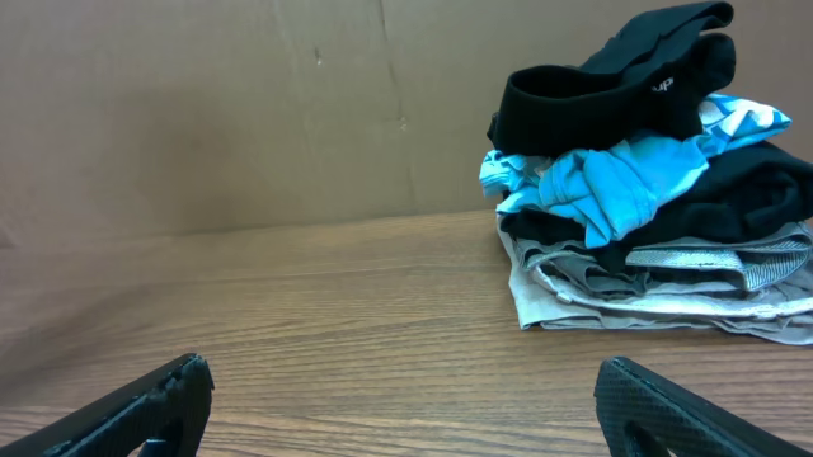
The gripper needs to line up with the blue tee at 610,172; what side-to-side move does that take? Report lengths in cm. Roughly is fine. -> Right by 16 cm.
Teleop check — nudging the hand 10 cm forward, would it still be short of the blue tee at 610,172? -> Yep.
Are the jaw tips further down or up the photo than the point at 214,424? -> Up.
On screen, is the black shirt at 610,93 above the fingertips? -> Yep.
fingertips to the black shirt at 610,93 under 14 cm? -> Nope.
